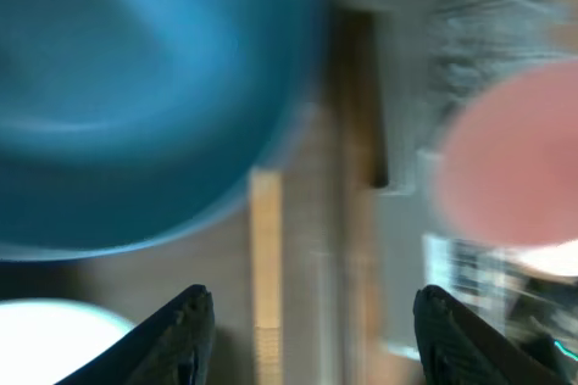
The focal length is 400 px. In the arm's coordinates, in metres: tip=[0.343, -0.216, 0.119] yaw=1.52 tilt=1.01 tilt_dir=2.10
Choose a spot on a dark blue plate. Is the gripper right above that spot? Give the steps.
Dark blue plate: at (118, 57)
Going straight down, the gripper lands at: (84, 246)
Error right in the picture ~ 0.011 m
Error up in the picture ~ 0.084 m
Picture right, in the arm's axes = (cos(yaw), sin(yaw)) = (cos(1.52), sin(1.52)) = (0.051, 0.999)
Picture up, in the arm's axes = (-sin(yaw), cos(yaw)) = (-0.999, 0.051)
Move = error right * picture right + error up * picture up = 0.011 * (0.051, 0.999) + 0.084 * (-0.999, 0.051) = (-0.083, 0.015) m
Target = tip + move = (0.343, -0.216) + (-0.083, 0.015) = (0.260, -0.201) m
Length of the move = sqrt((-0.083)**2 + 0.015**2) = 0.084 m
Lined up (within 0.02 m)? 0.084 >= 0.02, so no
